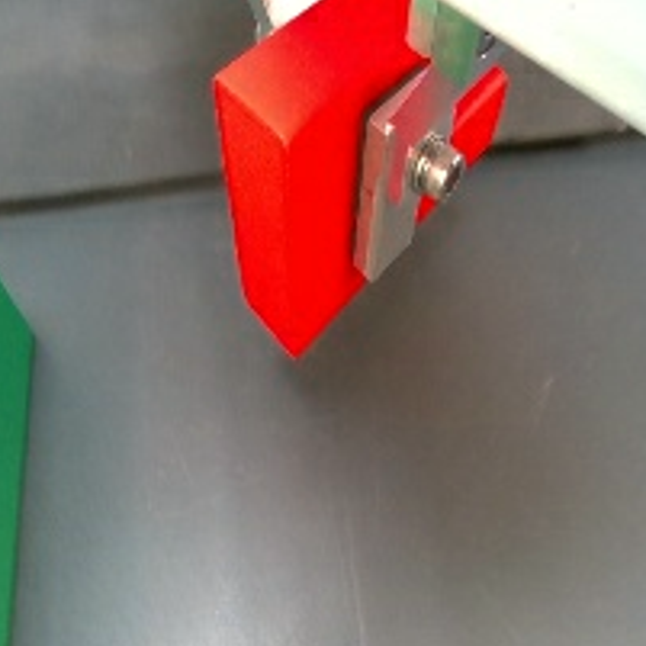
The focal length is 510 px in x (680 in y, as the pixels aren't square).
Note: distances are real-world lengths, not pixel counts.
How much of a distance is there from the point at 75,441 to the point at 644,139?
26.0 cm

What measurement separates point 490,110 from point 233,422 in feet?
0.395

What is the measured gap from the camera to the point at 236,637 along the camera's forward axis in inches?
5.65

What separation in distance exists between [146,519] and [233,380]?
0.045 metres

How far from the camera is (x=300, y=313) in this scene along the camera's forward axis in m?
0.143

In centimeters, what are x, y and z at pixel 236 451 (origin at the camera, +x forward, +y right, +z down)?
(16.9, -2.9, 3.2)

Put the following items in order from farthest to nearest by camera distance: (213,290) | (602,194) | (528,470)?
(602,194), (213,290), (528,470)

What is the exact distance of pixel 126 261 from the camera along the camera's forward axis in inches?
8.10

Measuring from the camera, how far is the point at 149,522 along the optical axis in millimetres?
158

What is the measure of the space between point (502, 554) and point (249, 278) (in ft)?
0.323

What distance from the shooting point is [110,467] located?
0.166 meters

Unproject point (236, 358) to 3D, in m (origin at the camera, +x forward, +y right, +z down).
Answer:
(0.185, -0.032, 0.010)

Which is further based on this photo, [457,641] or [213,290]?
[213,290]

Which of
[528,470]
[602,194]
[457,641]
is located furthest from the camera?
[602,194]

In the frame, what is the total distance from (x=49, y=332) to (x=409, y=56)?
154mm

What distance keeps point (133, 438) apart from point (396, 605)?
0.312ft

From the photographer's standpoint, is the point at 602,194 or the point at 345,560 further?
the point at 602,194

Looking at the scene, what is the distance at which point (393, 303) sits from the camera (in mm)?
195

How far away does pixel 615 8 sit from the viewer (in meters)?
0.064

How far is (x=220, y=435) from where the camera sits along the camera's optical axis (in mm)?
171

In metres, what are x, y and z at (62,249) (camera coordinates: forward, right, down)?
(0.209, -0.111, -0.024)

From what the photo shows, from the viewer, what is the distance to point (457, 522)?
15.8 cm

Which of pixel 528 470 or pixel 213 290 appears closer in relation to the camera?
pixel 528 470
